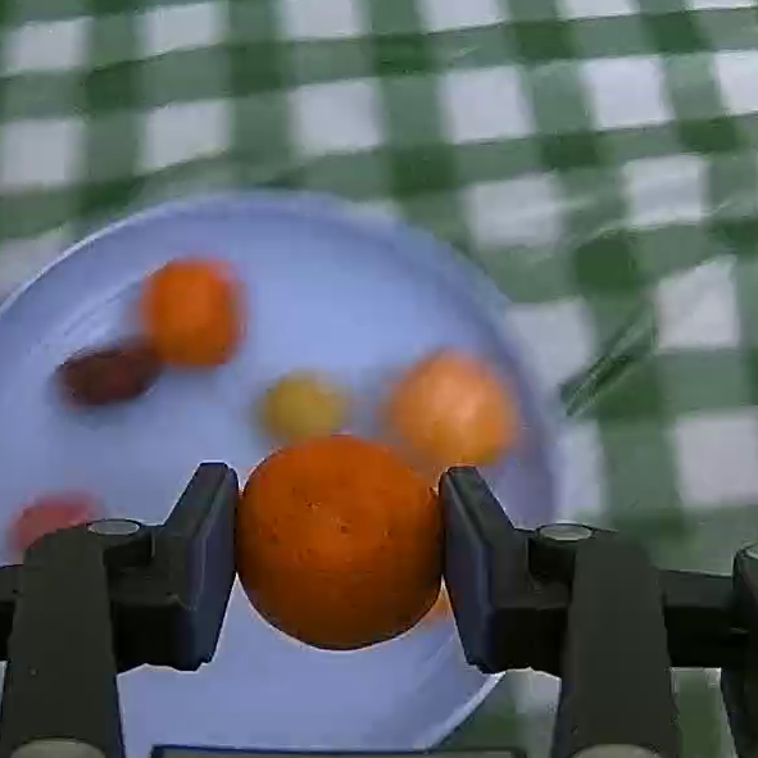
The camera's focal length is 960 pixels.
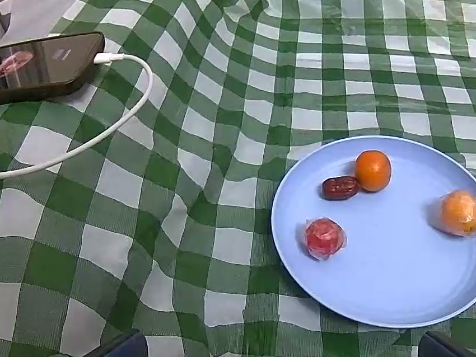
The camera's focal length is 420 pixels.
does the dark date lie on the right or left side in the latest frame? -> right
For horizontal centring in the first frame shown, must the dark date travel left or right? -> right
